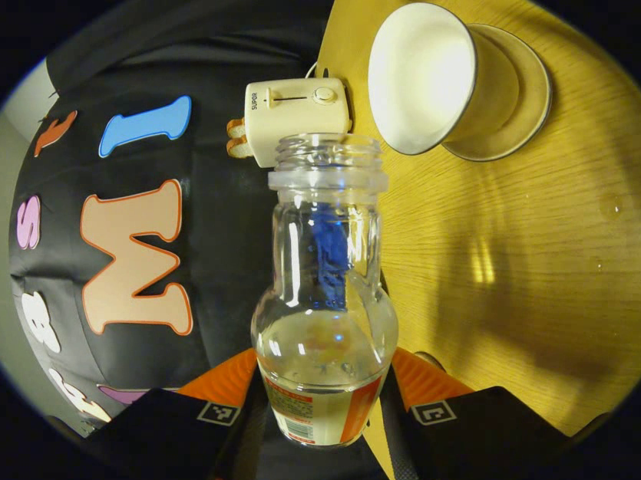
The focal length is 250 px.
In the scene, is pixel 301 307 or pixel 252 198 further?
pixel 252 198

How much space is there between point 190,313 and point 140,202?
29.8cm

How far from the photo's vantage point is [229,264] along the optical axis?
18.63 inches

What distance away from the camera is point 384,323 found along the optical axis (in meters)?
0.083

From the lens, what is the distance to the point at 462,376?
14.1cm

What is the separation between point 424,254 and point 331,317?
147 millimetres

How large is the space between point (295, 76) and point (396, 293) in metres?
0.557

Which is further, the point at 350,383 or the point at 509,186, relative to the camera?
the point at 509,186

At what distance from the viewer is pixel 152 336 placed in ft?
1.366

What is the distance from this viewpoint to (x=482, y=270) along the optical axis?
131 millimetres

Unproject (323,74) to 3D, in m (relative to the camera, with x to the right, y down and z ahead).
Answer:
(0.004, -0.384, 0.396)

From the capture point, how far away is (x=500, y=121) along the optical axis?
0.077 metres

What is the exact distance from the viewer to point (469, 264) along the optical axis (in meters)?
0.144

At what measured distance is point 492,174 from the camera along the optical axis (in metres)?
0.113

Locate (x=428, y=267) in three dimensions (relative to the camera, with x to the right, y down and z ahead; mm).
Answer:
(91, 26, 193)

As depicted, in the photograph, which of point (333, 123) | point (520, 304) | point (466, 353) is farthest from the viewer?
point (333, 123)

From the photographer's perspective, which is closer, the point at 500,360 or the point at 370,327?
the point at 370,327

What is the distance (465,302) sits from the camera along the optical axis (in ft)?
0.484

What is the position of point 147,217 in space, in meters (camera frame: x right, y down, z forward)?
(-0.374, -0.059, 0.437)

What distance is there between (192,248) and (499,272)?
0.505m

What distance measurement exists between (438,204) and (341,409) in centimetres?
16.6

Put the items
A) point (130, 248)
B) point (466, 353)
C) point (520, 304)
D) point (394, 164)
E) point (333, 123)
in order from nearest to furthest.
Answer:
point (520, 304) → point (466, 353) → point (394, 164) → point (333, 123) → point (130, 248)

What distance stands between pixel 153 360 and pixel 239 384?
54.4 cm
